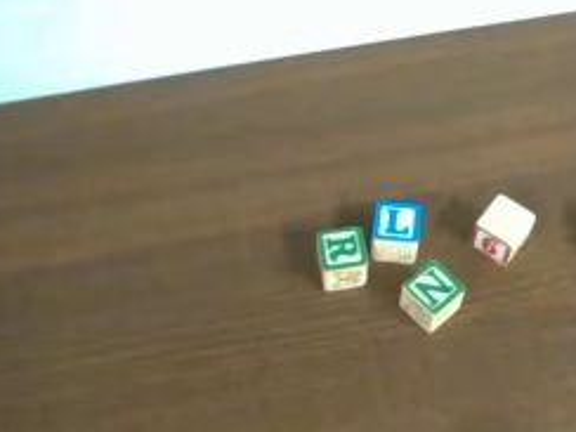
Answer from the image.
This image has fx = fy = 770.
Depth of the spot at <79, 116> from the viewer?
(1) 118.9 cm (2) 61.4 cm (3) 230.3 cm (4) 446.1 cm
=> (2)
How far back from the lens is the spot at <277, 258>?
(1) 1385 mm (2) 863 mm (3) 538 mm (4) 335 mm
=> (3)
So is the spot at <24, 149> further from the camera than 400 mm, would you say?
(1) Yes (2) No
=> (1)
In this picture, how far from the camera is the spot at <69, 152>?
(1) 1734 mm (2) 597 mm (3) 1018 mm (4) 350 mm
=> (2)
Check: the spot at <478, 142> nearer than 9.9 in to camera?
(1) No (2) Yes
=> (1)
